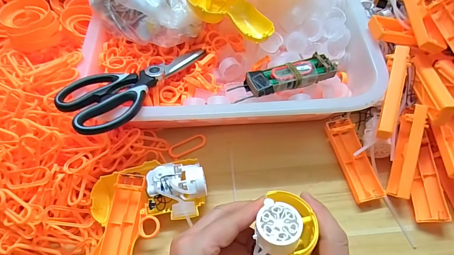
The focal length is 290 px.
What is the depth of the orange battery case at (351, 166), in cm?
36.6
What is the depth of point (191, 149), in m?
0.395
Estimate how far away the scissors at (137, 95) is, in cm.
34.6
